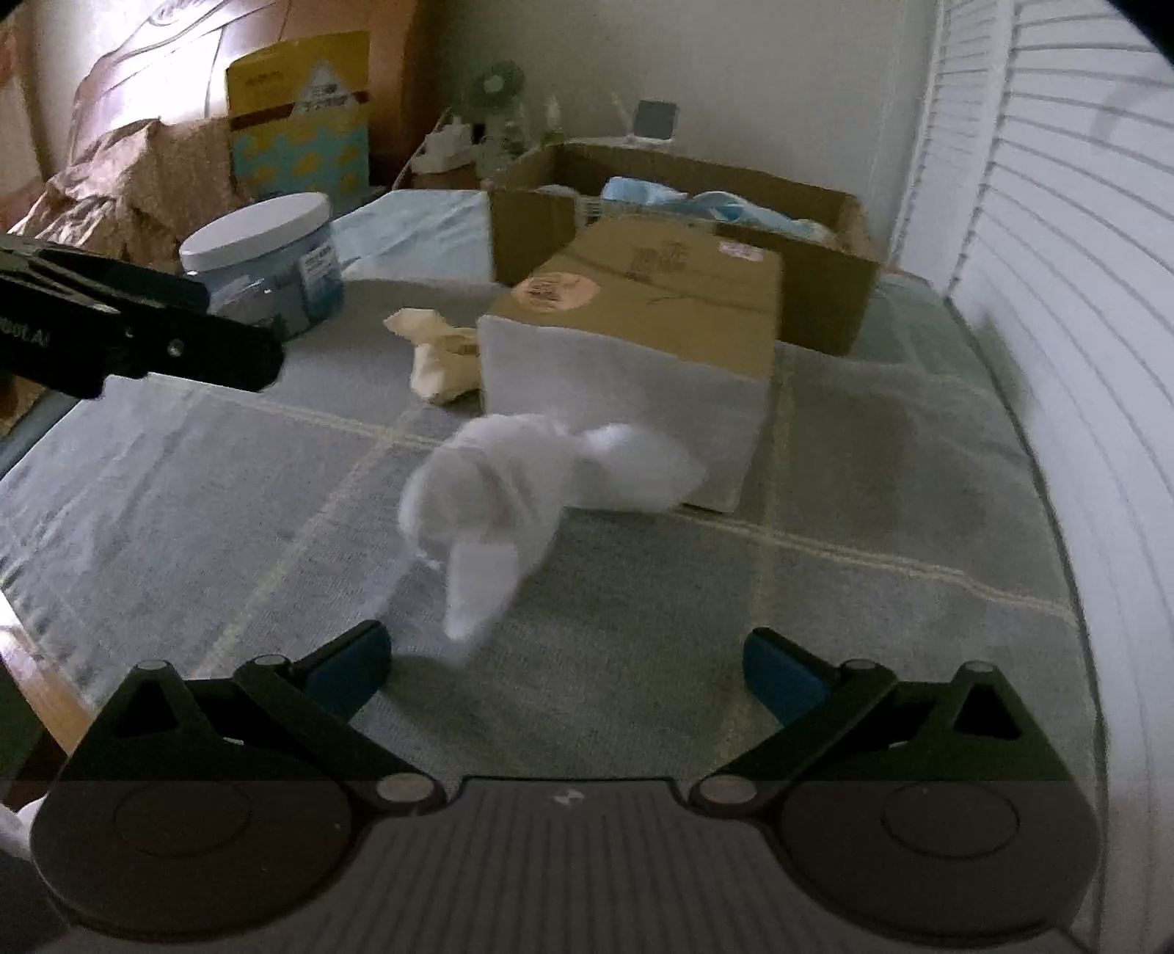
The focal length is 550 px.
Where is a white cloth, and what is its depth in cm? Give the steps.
Position in the image: (580, 379)
Endpoints: (481, 373), (754, 449)
Size in pixels = sqrt((754 - 481)**2 + (449 - 373)**2) = 283 px
Real size ~ 9.4 cm
Distance = focal length * real size / size in pixels = 550 * 9.4 / 283 = 18.3 cm
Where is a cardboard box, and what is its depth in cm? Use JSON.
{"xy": [695, 299], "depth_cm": 17.9}
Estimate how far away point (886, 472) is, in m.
0.206
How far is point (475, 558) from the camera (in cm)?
14.6
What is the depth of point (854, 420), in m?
0.231
